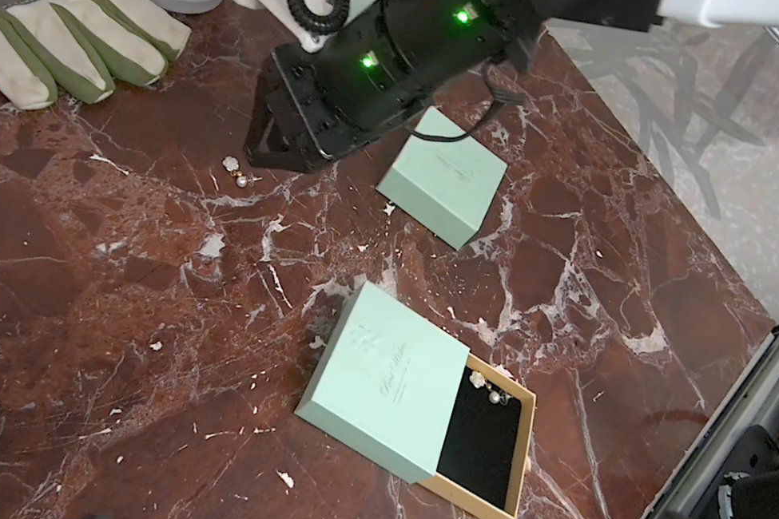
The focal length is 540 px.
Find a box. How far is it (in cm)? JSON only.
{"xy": [393, 394], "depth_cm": 35.4}
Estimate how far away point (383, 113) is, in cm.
30.9
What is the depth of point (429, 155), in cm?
47.9
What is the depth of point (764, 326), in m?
0.631
